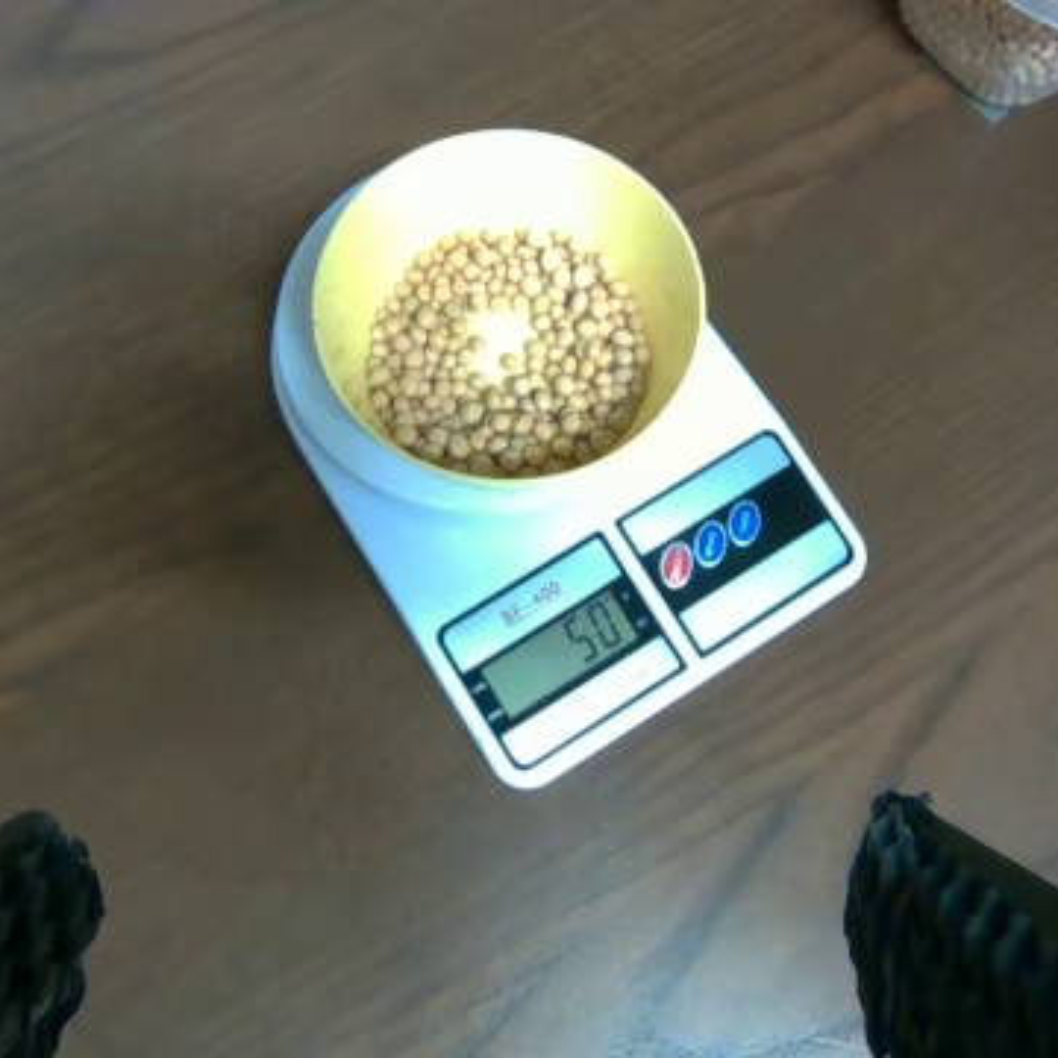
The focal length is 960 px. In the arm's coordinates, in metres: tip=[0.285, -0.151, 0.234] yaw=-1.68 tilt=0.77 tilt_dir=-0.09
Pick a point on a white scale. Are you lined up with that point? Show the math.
White scale: pixel (589, 598)
Spot straight below the gripper: (478, 853)
Offset right in the image ≈ 0.037 m
Offset up in the image ≈ 0.084 m
Image right, in the arm's axes = (cos(yaw), sin(yaw)) = (cos(-1.68), sin(-1.68)) = (-0.109, -0.994)
Image up, in the arm's axes = (-sin(yaw), cos(yaw)) = (0.994, -0.109)
Move = offset right × image right + offset up × image up = 0.037 × (-0.109, -0.994) + 0.084 × (0.994, -0.109) = (0.079, -0.046) m
Goal = tip + move = (0.285, -0.151) + (0.079, -0.046) = (0.364, -0.197) m
Length of the move = √(0.079² + (-0.046)²) = 0.091 m
Lined up (within 0.02 m)? 0.091 ≥ 0.02, so no
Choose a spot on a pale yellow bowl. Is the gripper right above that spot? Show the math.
Pale yellow bowl: pixel (509, 177)
Spot straight below the gripper: (478, 853)
Offset right in the image ≈ 0.009 m
Offset up in the image ≈ 0.212 m
Image right, in the arm's axes = (cos(yaw), sin(yaw)) = (cos(-1.68), sin(-1.68)) = (-0.109, -0.994)
Image up, in the arm's axes = (-sin(yaw), cos(yaw)) = (0.994, -0.109)
Move = offset right × image right + offset up × image up = 0.009 × (-0.109, -0.994) + 0.212 × (0.994, -0.109) = (0.210, -0.032) m
Goal = tip + move = (0.285, -0.151) + (0.210, -0.032) = (0.495, -0.183) m
Length of the move = √(0.210² + (-0.032)²) = 0.212 m
Lined up (within 0.02 m)? 0.212 ≥ 0.02, so no
